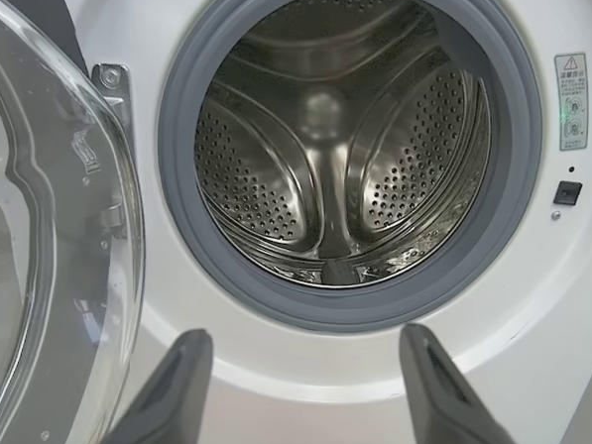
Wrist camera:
Operator: Farther one, the spot at (550, 42) or the spot at (372, 425)?
Robot: The spot at (372, 425)
Operator: How far back from the lens is the spot at (530, 306)?
Robot: Approximately 18.5 inches
Operator: Let me know the depth of the spot at (341, 151).
Robot: Approximately 27.8 inches
Operator: Report the depth value at the spot at (342, 374).
Robot: Approximately 20.0 inches
Operator: which is nearer, the spot at (352, 54) or the spot at (180, 155)
Robot: The spot at (180, 155)
